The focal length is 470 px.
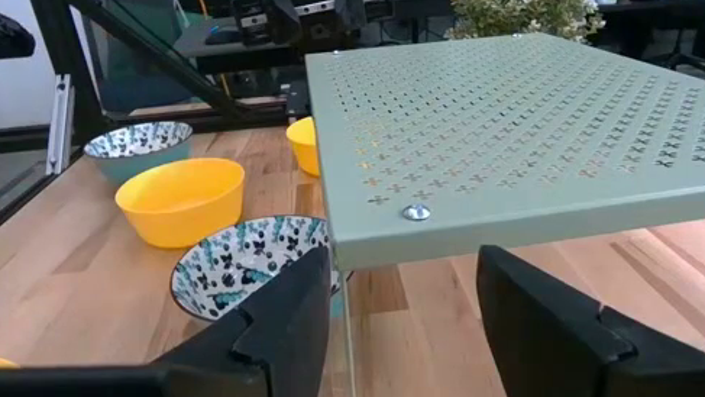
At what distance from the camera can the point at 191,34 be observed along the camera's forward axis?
4.025 feet

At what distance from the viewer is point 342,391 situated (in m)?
0.280

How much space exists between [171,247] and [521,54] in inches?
13.63

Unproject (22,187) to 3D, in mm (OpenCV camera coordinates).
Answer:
(-414, -14, 593)

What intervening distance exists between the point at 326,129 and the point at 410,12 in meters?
0.925

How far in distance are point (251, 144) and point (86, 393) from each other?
25.84 inches

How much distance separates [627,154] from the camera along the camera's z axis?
0.613 feet

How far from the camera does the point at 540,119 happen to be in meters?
0.231

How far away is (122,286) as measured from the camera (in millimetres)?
393

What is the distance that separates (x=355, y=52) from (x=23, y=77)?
5.584 ft

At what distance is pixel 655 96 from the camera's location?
25.0cm

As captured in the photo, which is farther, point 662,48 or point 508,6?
point 662,48

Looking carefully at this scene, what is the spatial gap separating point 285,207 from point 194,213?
10.4cm

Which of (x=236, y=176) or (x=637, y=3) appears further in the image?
(x=637, y=3)

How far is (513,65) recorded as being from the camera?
0.333 meters

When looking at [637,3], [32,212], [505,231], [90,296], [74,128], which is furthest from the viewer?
[637,3]

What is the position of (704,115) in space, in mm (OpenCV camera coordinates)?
(170, -40, 220)

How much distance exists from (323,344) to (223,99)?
2.268ft

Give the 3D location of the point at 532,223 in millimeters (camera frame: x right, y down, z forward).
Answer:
(59, 8, 153)

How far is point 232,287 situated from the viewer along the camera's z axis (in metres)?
0.344

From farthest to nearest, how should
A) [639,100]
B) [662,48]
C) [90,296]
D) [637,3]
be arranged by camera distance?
[662,48] > [637,3] > [90,296] > [639,100]

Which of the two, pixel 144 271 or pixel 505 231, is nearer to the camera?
pixel 505 231

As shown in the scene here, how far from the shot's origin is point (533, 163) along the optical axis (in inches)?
7.36
